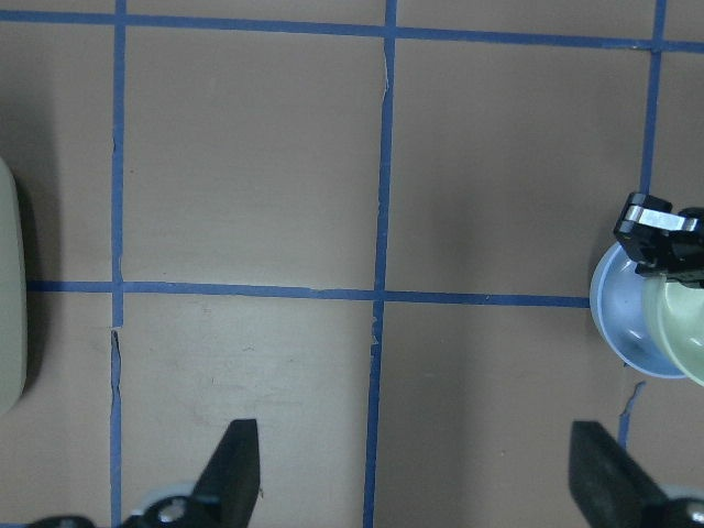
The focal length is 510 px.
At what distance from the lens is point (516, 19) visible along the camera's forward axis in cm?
45.7

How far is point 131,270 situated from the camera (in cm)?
47.3

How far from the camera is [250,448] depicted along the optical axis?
13.8 centimetres

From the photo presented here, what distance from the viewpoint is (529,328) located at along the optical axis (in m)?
0.48

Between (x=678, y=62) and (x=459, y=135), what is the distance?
210mm

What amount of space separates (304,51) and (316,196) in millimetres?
130

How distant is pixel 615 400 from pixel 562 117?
0.27 meters

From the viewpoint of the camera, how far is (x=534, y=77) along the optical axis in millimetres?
462

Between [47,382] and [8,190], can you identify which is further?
[47,382]

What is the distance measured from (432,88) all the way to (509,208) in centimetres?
13.0

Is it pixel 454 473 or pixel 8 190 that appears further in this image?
pixel 454 473

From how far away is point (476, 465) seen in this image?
492 millimetres

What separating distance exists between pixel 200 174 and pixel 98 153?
0.310 feet

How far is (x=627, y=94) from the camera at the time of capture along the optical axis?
1.521 ft

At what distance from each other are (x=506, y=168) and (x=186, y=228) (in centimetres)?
29.9

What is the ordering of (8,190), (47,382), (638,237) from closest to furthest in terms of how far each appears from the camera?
(638,237), (8,190), (47,382)

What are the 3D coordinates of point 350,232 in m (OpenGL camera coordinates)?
(-0.004, 0.031, -0.472)

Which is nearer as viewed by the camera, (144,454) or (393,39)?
(393,39)

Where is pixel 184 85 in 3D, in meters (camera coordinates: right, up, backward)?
(-0.154, 0.163, -0.460)

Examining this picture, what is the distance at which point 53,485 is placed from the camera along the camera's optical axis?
1.611ft

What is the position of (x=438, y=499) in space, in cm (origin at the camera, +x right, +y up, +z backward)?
(8.1, -22.7, -49.5)

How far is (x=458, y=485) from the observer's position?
1.620 ft

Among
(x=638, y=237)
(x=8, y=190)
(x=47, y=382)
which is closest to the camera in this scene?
(x=638, y=237)
